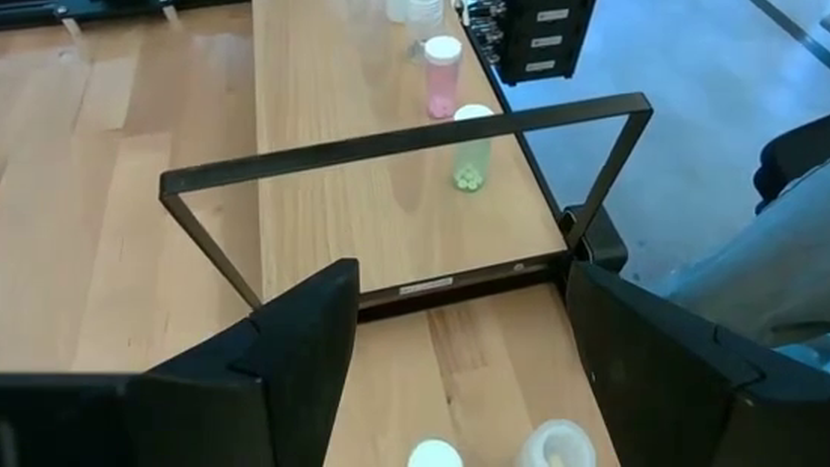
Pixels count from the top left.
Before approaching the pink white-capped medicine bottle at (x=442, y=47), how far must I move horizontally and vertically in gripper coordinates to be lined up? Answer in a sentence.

The sideways and vertical offset from the gripper's axis to the pink white-capped medicine bottle at (x=442, y=47) is 0.4 centimeters right and 3.9 centimeters up.

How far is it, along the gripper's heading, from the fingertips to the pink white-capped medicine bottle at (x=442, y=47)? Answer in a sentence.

The remaining forward travel before the fingers are even with the pink white-capped medicine bottle at (x=442, y=47) is 27.7 centimeters.

